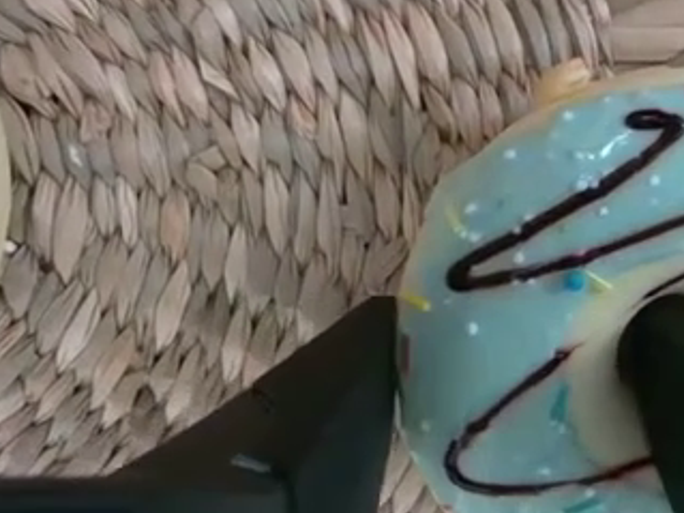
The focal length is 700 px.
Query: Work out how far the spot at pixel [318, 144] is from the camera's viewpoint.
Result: About 4.6 inches
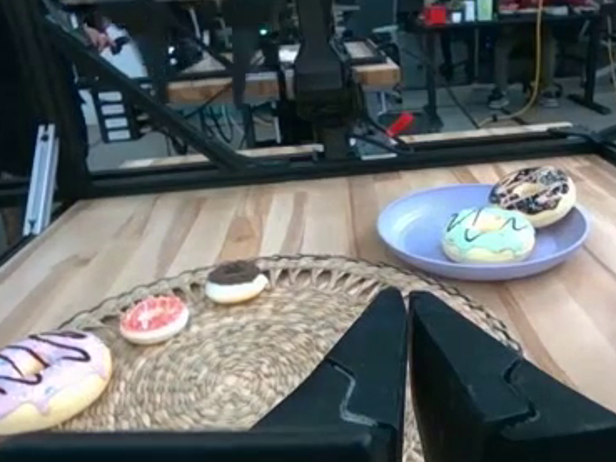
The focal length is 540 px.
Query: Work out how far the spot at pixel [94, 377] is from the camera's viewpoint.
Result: About 14.0 inches
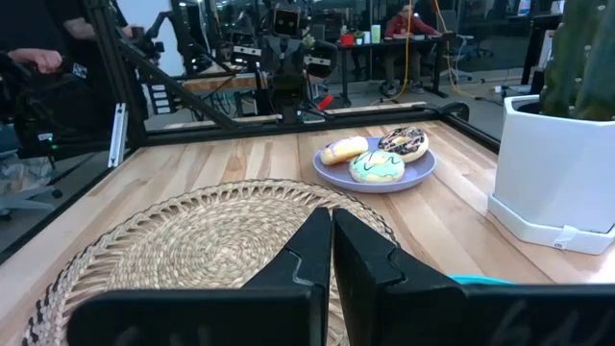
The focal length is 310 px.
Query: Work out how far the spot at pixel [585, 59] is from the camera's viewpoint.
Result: About 10.9 inches
